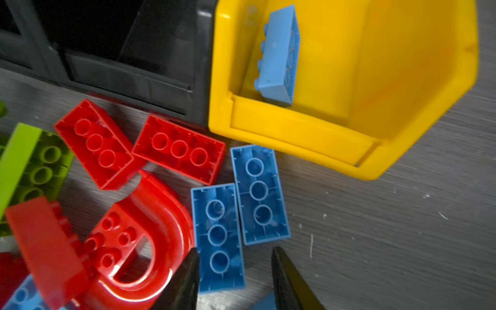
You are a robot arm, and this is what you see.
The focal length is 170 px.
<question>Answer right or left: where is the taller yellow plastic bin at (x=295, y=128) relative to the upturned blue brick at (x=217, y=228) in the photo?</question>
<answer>Right</answer>
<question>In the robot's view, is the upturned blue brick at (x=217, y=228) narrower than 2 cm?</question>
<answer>No</answer>
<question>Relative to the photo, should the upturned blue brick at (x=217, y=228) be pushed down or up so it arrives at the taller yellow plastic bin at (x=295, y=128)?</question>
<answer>Up</answer>
